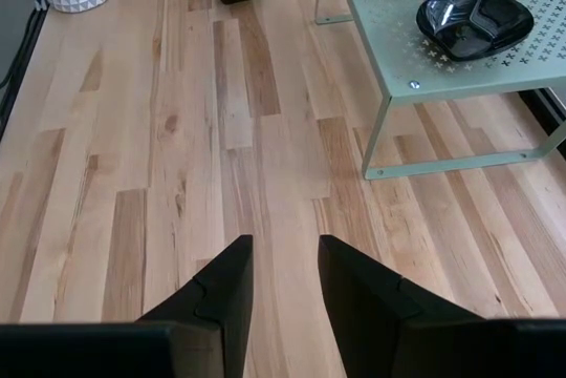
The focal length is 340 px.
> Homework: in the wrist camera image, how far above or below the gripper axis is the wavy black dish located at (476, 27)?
Up 0.083 meters
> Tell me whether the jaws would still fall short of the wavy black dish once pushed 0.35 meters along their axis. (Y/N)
N
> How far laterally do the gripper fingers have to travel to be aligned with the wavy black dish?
Right 0.175 meters
